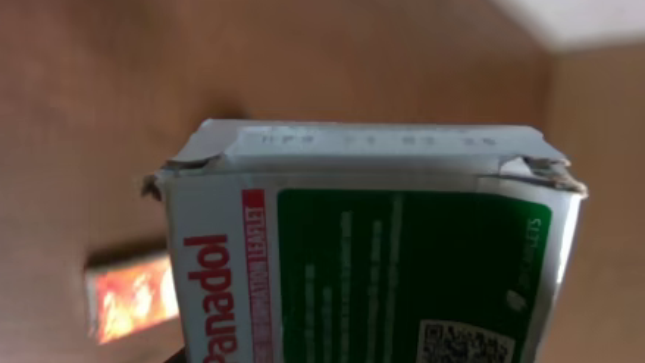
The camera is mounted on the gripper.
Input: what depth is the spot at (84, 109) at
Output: Approximately 37 cm.
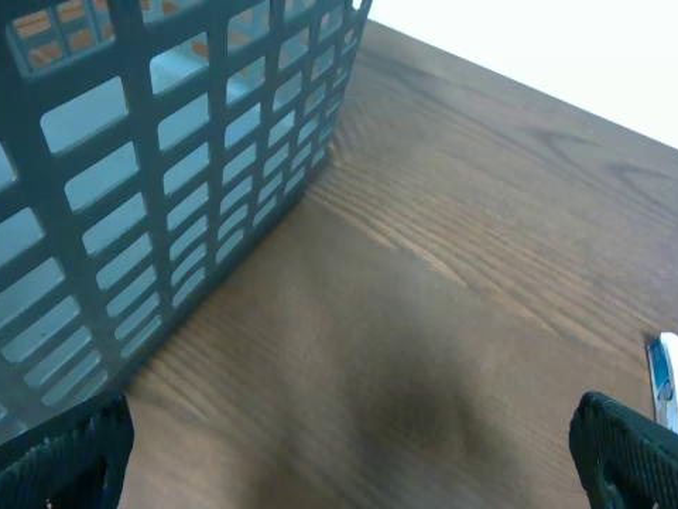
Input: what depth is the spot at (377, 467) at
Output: Approximately 26 cm.
